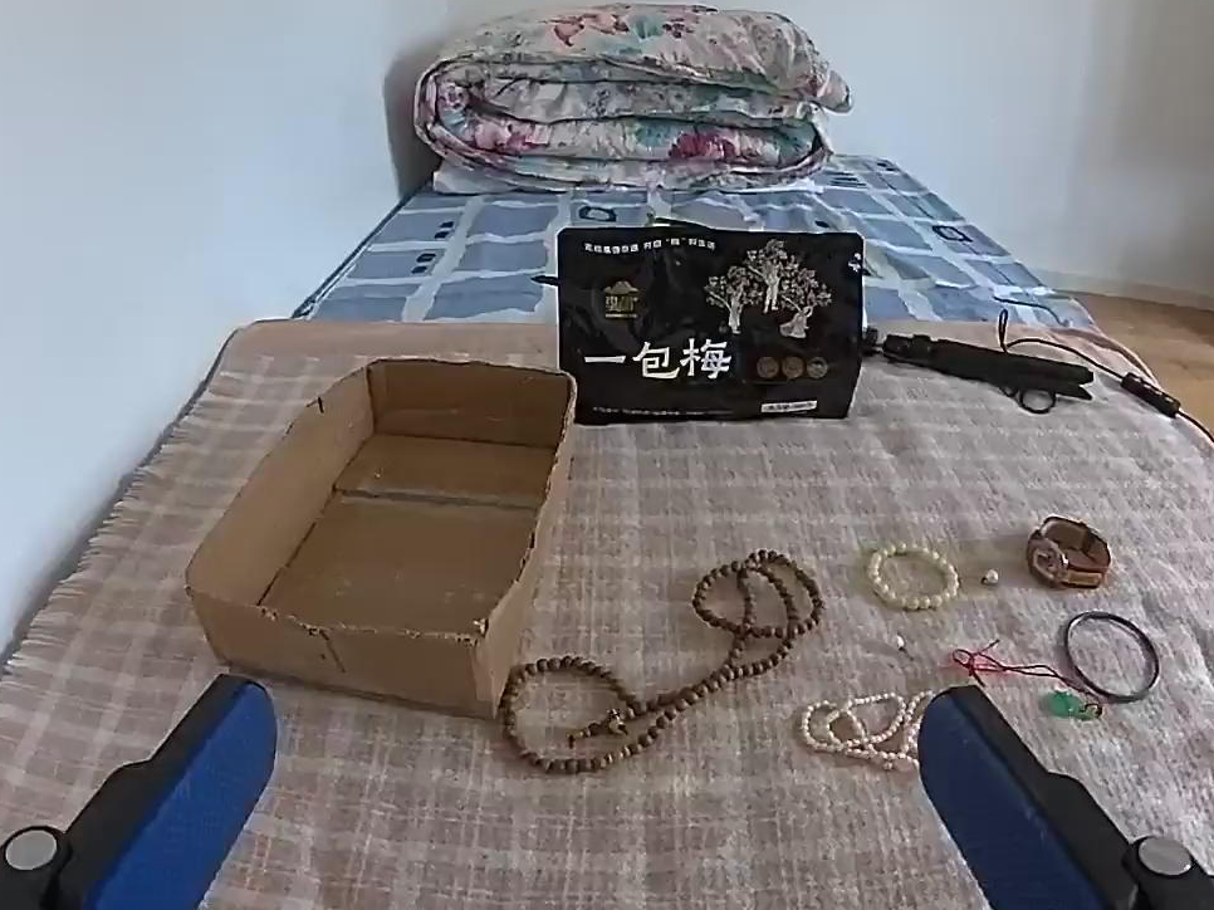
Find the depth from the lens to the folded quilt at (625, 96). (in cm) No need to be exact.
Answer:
120 cm
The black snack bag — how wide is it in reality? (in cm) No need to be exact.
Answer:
15 cm
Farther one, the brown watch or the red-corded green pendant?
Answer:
The brown watch
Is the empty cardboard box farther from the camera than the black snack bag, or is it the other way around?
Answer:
The black snack bag
